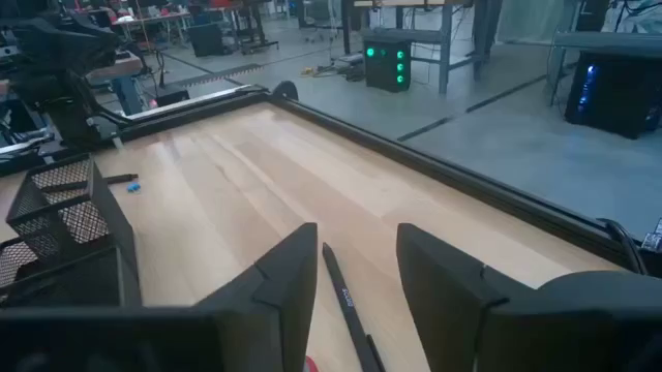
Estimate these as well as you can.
1. Distance from camera to the spot at (412, 90) minus distance to the spot at (582, 56): what is it?
1.14 m.
2. Give me the depth of the spot at (418, 304).
0.09 m.
3. Give me the direct distance from the spot at (412, 90) to the spot at (418, 304).
3.62 m.
